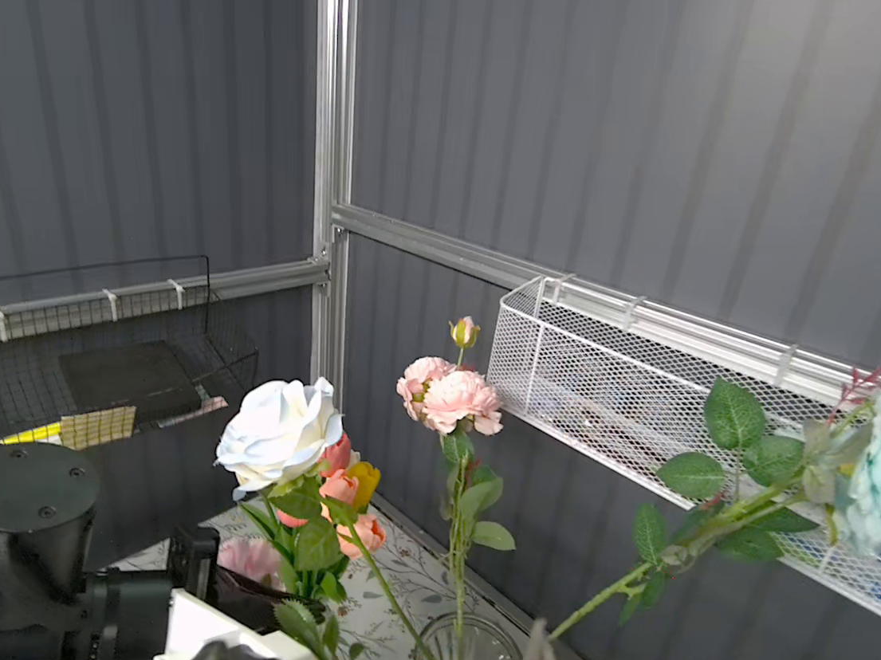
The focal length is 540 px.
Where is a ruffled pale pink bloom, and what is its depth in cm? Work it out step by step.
Location: (459, 397)
Edge pixels: (423, 402), (500, 402)
Size in the image = 500 - 423 = 77 px
True size ≈ 7.3 cm
Depth = focal length × true size / size in the image = 540 × 7.3 / 77 = 51.2 cm
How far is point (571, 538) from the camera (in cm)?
72.1
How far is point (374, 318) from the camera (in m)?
0.907
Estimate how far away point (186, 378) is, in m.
0.722
